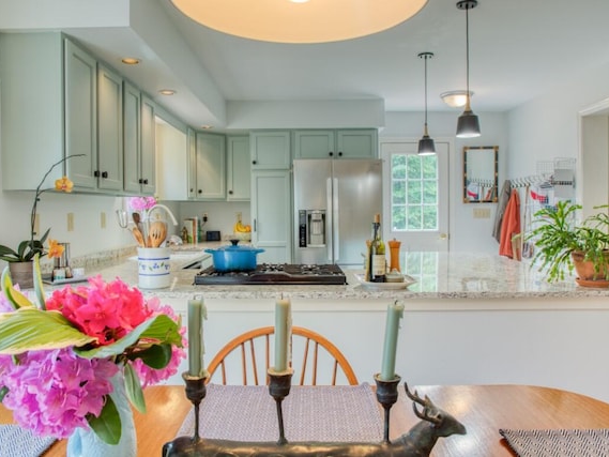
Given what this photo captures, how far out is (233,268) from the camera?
88.8 inches

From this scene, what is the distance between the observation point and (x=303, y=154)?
4.62 meters

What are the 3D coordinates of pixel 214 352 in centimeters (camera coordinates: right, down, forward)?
(-39, 54, 201)

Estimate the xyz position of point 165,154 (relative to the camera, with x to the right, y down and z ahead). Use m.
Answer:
(-1.39, -0.74, 4.58)

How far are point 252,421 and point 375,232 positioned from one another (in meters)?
1.17

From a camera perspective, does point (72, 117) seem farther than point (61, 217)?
No

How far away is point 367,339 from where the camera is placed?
2.02 meters

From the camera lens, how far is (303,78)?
388 centimetres

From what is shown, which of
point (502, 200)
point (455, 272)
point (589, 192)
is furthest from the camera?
point (502, 200)

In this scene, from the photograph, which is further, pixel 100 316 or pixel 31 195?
pixel 31 195

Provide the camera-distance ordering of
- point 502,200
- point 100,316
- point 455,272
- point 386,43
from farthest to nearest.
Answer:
1. point 502,200
2. point 386,43
3. point 455,272
4. point 100,316

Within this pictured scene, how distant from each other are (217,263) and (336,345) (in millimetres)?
703

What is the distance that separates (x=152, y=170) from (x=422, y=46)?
210cm

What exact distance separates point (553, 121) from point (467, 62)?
5.75 feet

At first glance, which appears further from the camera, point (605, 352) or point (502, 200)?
point (502, 200)

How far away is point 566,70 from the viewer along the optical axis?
12.7ft

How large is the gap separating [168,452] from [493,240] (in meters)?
5.38

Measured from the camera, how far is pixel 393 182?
17.7 feet

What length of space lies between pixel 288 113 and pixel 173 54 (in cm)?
196

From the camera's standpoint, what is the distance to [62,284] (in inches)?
81.5

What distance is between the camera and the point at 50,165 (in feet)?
6.89

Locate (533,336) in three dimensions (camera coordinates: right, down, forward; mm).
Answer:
(996, 471, 2029)

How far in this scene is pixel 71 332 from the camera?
1.86 ft
